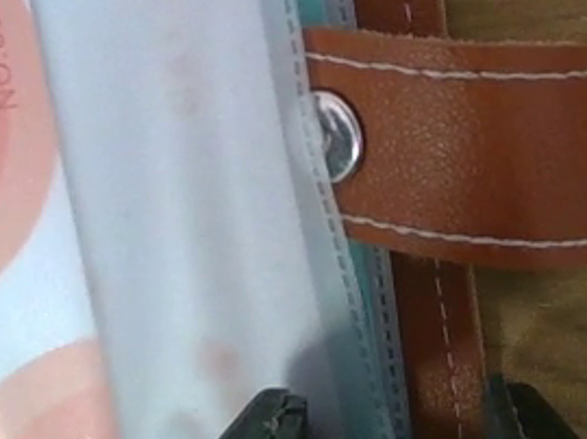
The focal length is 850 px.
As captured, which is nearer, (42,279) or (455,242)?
(455,242)

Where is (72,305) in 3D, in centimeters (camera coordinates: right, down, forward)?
(-2.6, 1.0, 10.6)

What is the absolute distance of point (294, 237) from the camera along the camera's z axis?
9.1cm

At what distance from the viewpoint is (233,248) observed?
0.311ft

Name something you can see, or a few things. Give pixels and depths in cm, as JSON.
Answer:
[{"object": "sleeves", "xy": [183, 140], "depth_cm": 9.4}]

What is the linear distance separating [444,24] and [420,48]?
0.035 feet

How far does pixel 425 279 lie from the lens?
0.301 feet

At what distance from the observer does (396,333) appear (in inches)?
3.66

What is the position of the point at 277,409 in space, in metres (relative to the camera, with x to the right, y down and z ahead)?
(-0.001, 0.019, 0.089)

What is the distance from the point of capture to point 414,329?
0.306 ft

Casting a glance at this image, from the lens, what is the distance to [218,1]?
0.088m

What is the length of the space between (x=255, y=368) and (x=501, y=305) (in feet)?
0.093

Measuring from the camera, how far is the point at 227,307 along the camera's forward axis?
0.097 m

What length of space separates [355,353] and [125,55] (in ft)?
0.134

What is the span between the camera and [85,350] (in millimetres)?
107
